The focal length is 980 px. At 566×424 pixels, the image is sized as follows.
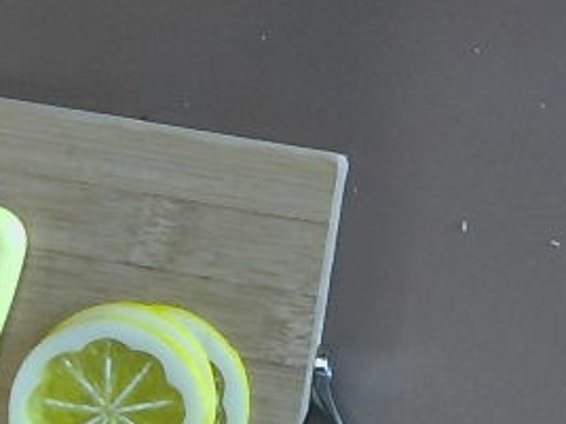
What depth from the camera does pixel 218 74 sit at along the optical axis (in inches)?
12.22

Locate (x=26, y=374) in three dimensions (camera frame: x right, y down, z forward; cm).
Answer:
(-7.3, 4.6, 30.1)

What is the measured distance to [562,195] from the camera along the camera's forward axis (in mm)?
298

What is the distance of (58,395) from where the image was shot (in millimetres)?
301

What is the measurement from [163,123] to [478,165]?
100 millimetres

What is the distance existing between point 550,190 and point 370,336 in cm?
7.3

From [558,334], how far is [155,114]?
0.14 meters

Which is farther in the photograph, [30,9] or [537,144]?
[30,9]

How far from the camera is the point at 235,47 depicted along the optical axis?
30.9 centimetres

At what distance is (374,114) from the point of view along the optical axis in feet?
1.00

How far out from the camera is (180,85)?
1.027 feet

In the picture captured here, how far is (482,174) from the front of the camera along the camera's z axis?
0.988ft

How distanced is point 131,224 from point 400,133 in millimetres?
86

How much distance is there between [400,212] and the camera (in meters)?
0.31

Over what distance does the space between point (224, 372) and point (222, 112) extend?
8.0 centimetres

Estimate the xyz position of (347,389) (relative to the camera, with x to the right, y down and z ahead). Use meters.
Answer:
(0.021, 0.056, 0.317)

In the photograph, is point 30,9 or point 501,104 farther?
point 30,9

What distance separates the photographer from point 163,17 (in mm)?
311

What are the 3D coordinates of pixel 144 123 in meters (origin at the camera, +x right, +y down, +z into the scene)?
(-0.042, -0.027, 0.304)

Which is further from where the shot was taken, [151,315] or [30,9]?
[30,9]

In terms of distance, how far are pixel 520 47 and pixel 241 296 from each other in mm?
114
